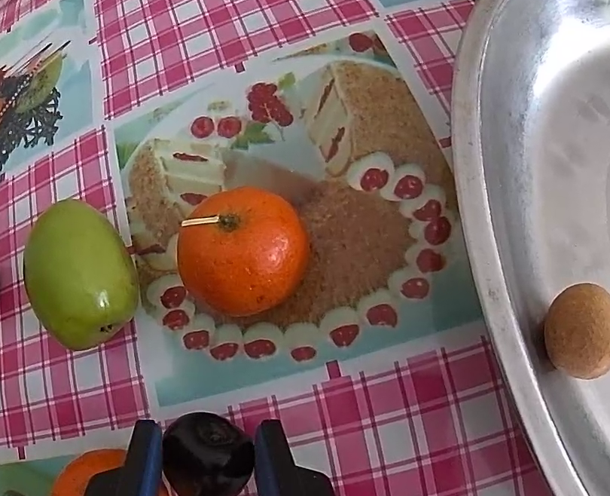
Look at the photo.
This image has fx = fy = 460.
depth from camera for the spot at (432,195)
0.144 metres

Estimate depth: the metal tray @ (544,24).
0.138 metres

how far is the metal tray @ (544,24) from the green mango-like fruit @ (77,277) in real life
0.181 metres

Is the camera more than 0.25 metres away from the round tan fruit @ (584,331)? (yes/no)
No

